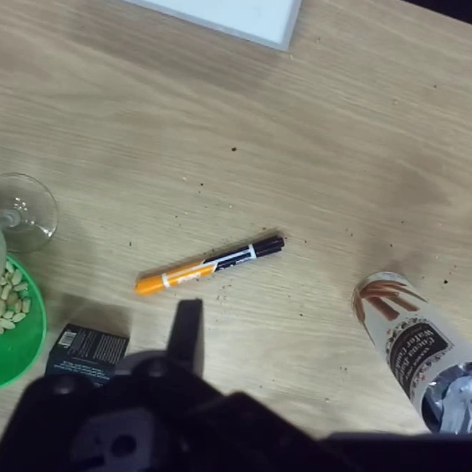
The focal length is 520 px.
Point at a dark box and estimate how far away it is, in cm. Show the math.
Pixel: (89, 350)
Edge pixels: (53, 347), (116, 363)
Apparent size = √((116 − 53)² + (363 − 347)²) = 65 px
True size ≈ 6.2 cm
Depth = focal length × true size / apparent size = 520 × 6.2 / 65 = 49.6 cm
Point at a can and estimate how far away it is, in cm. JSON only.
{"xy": [455, 393], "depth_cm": 35.5}
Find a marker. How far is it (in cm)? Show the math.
Pixel: (155, 283)
Edge pixels: (134, 290), (284, 242)
Apparent size = √((284 − 134)² + (290 − 242)²) = 157 px
True size ≈ 15.9 cm
Depth = focal length × true size / apparent size = 520 × 15.9 / 157 = 52.7 cm
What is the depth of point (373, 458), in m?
0.09
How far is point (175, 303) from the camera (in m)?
0.55
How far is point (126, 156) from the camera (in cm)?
50.7
